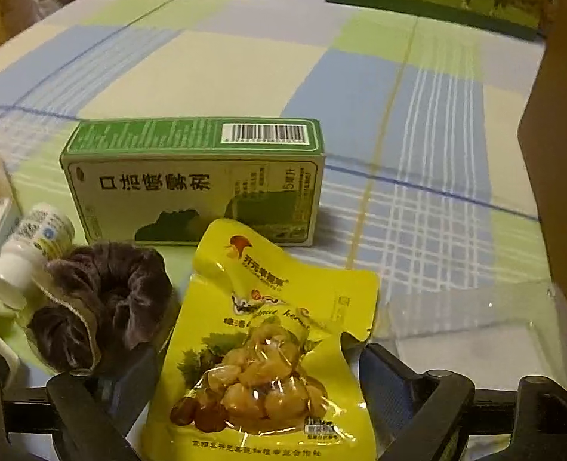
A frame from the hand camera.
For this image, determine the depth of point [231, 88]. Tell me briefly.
Along the camera's viewing axis, point [231, 88] is 32.5 centimetres out.
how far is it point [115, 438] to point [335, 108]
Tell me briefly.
In the real scene, point [115, 438] and point [335, 108] are separated by 28.1 centimetres, point to point.
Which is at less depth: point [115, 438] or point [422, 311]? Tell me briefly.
Of point [115, 438] and point [422, 311], nearest the camera position is point [115, 438].
